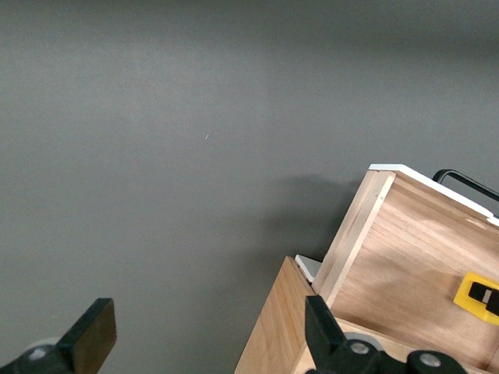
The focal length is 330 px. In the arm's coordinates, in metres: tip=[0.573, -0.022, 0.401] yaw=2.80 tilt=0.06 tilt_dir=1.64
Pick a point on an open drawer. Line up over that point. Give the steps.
Open drawer: at (415, 259)
Going straight down, the gripper lands at: (221, 197)
Gap right in the picture: about 0.289 m
Gap up in the picture: about -0.083 m
Picture right, in the arm's axes = (cos(yaw), sin(yaw)) = (cos(2.80), sin(2.80)) = (-0.942, 0.335)
Picture up, in the arm's axes = (-sin(yaw), cos(yaw)) = (-0.335, -0.942)
Move = gap right * picture right + gap up * picture up = 0.289 * (-0.942, 0.335) + (-0.083) * (-0.335, -0.942) = (-0.244, 0.175) m
Target = tip + move = (0.573, -0.022) + (-0.244, 0.175) = (0.329, 0.153) m
Distance to move = sqrt((-0.244)^2 + 0.175^2) = 0.300 m
Lined up before moving (within 0.02 m)? 0.300 >= 0.02, so no
